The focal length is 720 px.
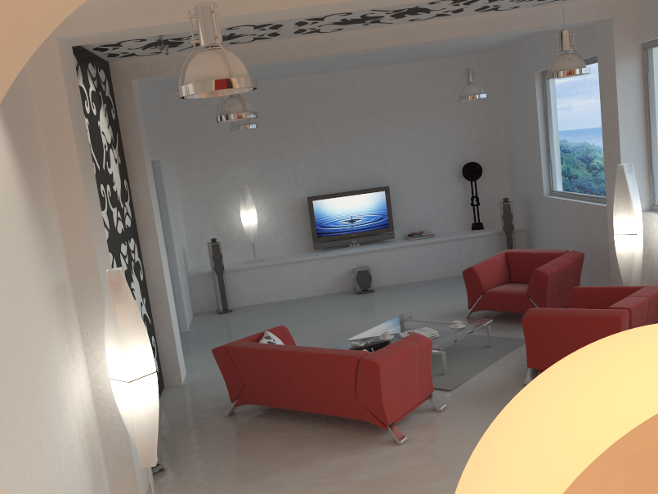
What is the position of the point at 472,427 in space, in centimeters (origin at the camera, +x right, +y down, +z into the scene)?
(116, 146, 587)

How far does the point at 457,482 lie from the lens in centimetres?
498

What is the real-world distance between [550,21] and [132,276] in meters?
5.08

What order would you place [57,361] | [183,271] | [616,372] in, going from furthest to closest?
1. [183,271]
2. [57,361]
3. [616,372]

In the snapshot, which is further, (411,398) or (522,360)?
(522,360)

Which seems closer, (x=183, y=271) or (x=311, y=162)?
(x=183, y=271)

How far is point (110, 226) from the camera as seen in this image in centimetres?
640

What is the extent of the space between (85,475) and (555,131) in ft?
27.1

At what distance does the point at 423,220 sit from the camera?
40.5ft

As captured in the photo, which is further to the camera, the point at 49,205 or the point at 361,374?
the point at 361,374

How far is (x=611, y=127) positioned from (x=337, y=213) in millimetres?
4862

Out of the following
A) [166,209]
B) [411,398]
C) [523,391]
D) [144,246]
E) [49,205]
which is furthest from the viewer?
[166,209]

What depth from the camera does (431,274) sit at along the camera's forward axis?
11.9 metres

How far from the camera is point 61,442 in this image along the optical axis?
4.22m

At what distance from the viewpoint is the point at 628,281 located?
7825 mm

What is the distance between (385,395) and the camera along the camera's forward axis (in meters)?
5.71

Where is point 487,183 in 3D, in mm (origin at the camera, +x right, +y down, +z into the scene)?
(2672, -1065, 12358)

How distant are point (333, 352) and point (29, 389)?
2.63 m

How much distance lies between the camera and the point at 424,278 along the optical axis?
466 inches

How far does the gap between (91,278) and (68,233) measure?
340mm

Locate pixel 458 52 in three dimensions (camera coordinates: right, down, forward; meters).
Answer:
(2.02, -3.02, 11.46)

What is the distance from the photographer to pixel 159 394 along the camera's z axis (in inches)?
298

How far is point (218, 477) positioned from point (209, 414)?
4.71ft
